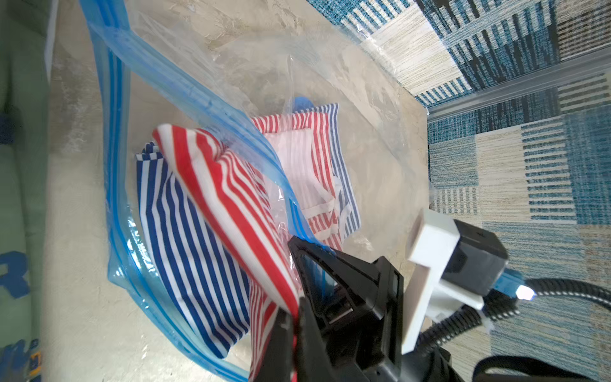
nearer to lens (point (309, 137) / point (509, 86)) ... point (309, 137)
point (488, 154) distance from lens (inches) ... 21.6
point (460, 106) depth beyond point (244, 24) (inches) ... 12.7
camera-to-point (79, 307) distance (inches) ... 6.3
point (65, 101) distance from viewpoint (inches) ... 6.5
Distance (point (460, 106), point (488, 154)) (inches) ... 5.8
